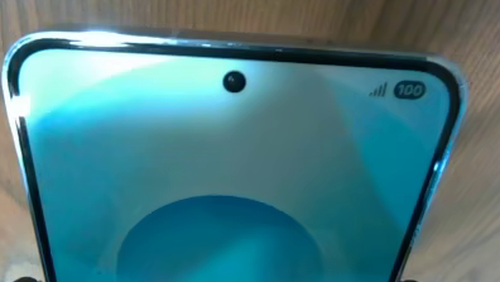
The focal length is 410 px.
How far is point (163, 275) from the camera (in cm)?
8.6
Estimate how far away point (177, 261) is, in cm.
8.5
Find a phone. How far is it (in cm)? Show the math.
Position in the image: (232, 162)
Edges: (30, 207), (426, 207)
Span in pixels = 426 - 30 = 396 px
True span ~ 7.6 cm
Distance from the camera = focal length * true span / span in pixels = 410 * 7.6 / 396 = 7.9 cm
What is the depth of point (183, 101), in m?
0.067
